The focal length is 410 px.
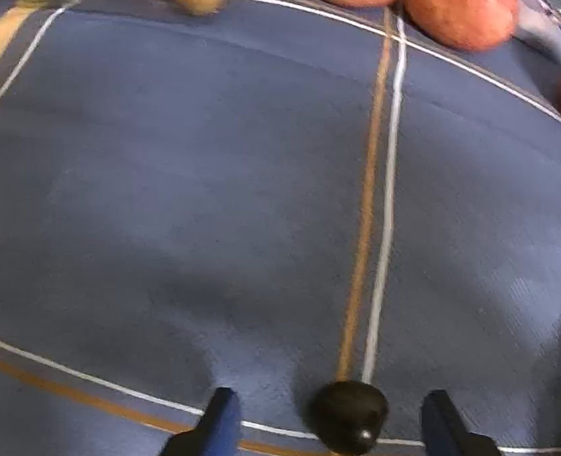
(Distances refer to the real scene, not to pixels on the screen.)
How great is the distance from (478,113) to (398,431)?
18.0 centimetres

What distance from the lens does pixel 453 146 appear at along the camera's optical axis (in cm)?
19.9

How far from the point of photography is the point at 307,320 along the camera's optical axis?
0.485ft

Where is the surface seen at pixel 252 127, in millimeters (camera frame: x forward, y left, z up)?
(179, 13, 45)

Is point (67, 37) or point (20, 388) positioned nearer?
point (20, 388)

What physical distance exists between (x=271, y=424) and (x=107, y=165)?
0.120 m

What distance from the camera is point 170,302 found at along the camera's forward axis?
0.142m

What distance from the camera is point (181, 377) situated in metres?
0.132

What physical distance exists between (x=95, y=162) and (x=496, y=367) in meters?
0.192

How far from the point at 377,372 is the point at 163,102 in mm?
147

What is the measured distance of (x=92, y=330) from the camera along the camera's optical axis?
132 mm

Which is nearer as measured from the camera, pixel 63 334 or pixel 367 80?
pixel 63 334

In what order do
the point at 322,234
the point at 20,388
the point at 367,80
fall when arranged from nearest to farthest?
the point at 20,388, the point at 322,234, the point at 367,80

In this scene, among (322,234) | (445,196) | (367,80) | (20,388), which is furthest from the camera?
(367,80)

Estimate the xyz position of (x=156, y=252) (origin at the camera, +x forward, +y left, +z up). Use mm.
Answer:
(148, 46, -8)

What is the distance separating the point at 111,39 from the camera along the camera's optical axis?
189 mm

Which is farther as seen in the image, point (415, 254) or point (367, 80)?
point (367, 80)

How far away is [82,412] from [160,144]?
109 mm

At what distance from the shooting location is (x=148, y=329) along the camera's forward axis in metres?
0.136

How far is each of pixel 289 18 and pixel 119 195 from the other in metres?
0.141

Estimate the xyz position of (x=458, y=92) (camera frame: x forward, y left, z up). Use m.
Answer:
(0.219, -0.102, 0.084)

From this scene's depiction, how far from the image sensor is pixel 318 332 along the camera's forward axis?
147 millimetres

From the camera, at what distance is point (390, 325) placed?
153 millimetres
